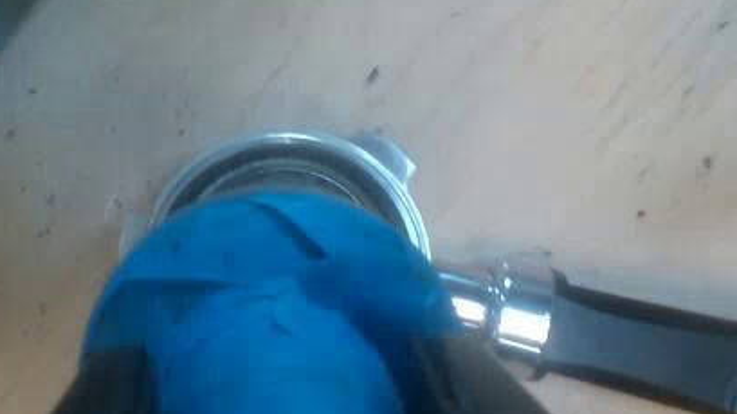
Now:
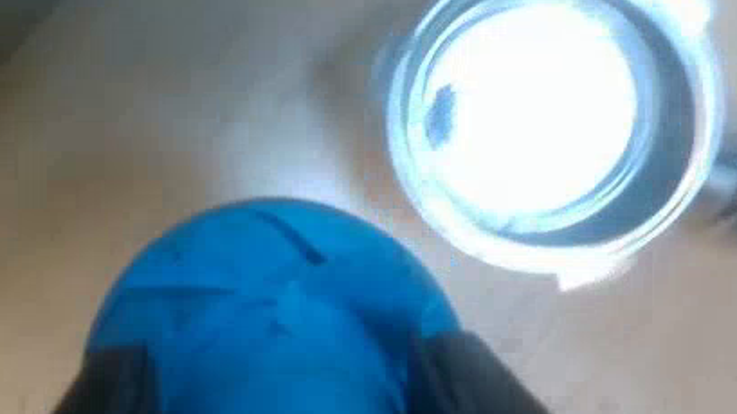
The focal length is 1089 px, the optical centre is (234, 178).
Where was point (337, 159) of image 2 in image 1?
hidden
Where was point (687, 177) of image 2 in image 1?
hidden
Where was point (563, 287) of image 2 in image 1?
out of view
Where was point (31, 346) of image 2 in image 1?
out of view
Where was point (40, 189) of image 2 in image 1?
out of view
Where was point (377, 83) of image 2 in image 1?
hidden
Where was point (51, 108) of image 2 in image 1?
out of view
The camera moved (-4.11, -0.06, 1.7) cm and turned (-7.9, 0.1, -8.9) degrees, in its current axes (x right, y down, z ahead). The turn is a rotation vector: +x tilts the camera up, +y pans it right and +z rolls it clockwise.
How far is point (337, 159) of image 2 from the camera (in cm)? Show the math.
In image 1: hidden, so can't triangulate
Depth ≈ 23.6 cm
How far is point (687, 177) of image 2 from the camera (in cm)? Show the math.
In image 1: hidden, so can't triangulate
Depth ≈ 19.7 cm
